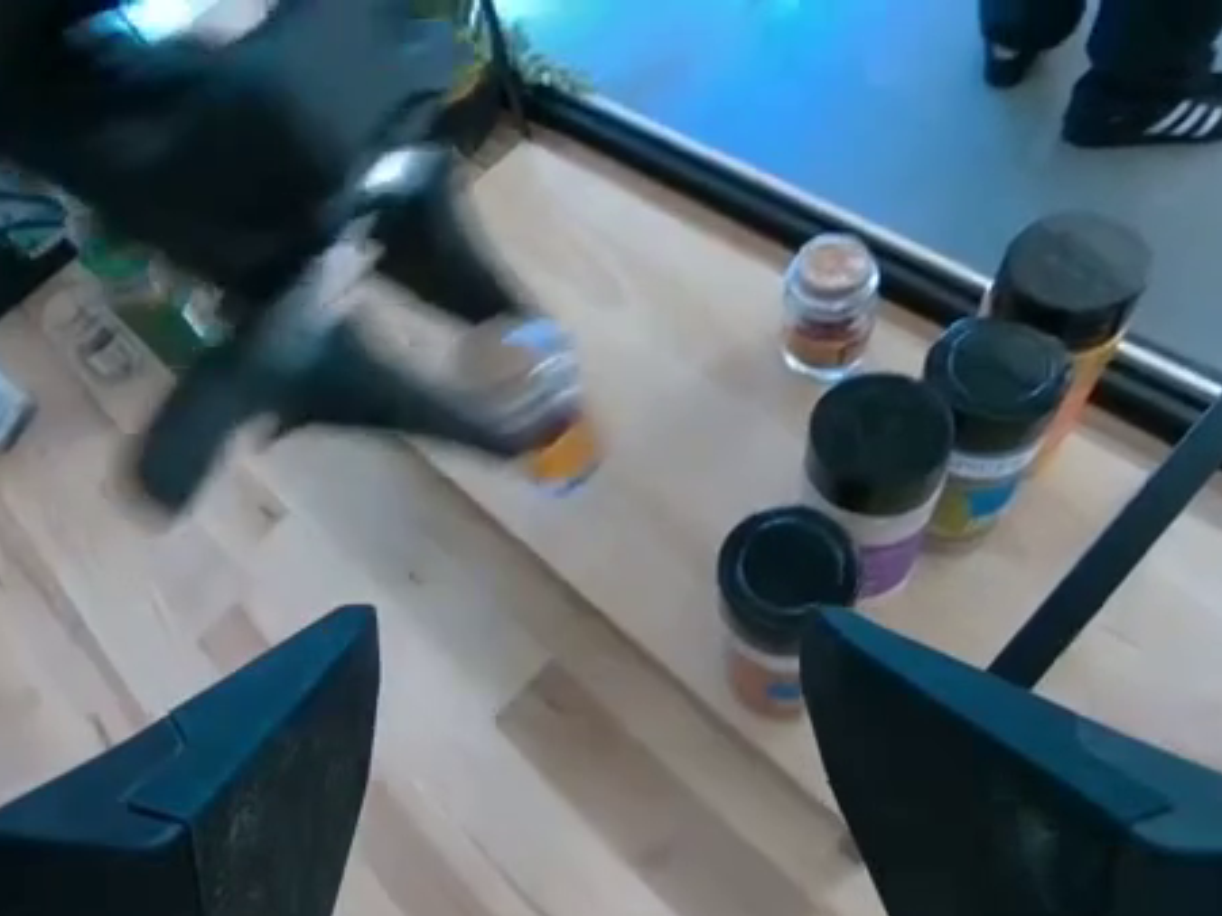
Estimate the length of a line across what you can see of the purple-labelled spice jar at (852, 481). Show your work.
Real span ≈ 4.2 cm
Edges: (805, 475), (939, 494)
Span in pixels = √((939 − 805)² + (494 − 475)²) = 135 px
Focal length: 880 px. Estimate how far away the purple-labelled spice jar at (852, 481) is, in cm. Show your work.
Depth = focal length × real span ÷ span in pixels = 880 × 4.2 ÷ 135 = 27.4 cm
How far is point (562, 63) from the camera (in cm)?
63.4
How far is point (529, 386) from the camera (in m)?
0.29
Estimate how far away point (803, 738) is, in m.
0.35
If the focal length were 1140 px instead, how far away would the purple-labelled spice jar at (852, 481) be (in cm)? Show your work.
Depth = focal length × real span ÷ span in pixels = 1140 × 4.2 ÷ 135 = 35.5 cm
